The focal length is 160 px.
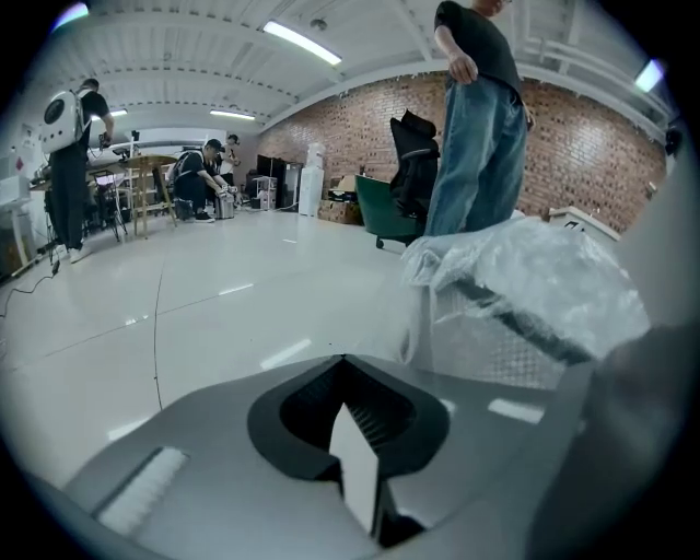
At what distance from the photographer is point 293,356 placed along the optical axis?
12.38 inches

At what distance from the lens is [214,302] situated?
1.373ft

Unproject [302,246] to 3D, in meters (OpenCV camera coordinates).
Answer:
(-0.275, -0.204, 1.037)

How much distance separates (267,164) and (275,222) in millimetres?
2454

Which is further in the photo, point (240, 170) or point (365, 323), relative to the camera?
point (240, 170)

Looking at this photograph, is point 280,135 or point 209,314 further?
point 280,135

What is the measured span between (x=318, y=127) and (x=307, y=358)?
3846mm

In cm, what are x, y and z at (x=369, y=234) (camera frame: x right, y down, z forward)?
(26.2, -47.5, 175.4)

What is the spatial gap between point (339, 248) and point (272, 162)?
3593mm

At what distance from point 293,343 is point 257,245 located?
2.722 feet

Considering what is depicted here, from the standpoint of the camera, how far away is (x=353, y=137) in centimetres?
218.7

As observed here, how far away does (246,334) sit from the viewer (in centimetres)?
34.2

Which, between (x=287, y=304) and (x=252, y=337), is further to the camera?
(x=287, y=304)

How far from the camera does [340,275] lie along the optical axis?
711mm

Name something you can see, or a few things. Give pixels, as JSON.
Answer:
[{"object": "bag", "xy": [546, 279]}]

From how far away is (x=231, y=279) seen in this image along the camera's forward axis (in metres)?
0.550

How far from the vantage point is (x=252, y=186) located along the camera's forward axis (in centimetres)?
369.6

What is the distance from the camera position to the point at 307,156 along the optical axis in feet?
8.016
